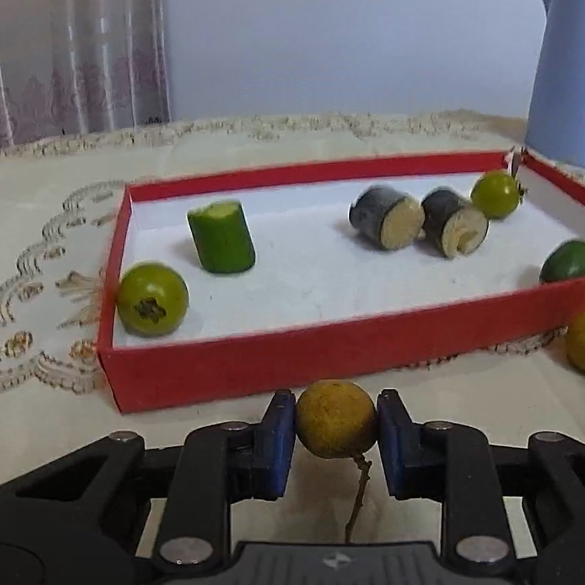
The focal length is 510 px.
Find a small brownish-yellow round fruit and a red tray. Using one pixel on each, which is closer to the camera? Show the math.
Small brownish-yellow round fruit: at (333, 412), depth ≈ 13.1 cm
Red tray: at (176, 369), depth ≈ 18.3 cm
Comparison: 13.1 < 18.3
Closer: small brownish-yellow round fruit
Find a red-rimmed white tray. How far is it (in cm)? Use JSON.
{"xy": [323, 305], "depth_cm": 26.1}
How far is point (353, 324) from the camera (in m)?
0.20
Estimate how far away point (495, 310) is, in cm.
21.6
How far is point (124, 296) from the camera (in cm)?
21.6
